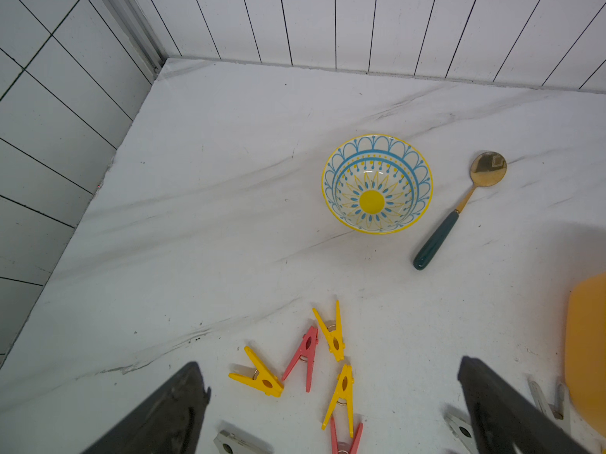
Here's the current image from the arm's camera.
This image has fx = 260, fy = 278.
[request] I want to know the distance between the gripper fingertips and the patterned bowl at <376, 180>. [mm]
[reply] 267 mm
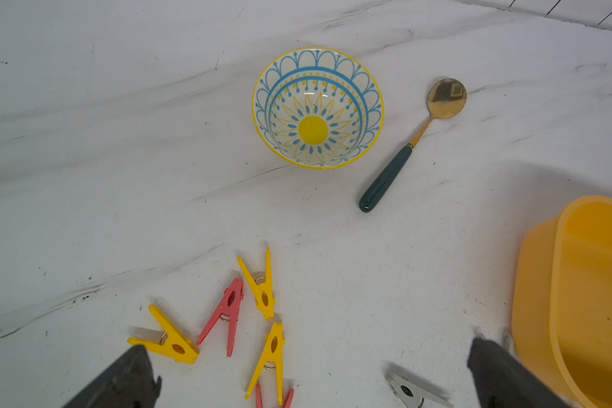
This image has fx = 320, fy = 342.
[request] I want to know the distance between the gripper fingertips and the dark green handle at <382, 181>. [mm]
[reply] 243 mm
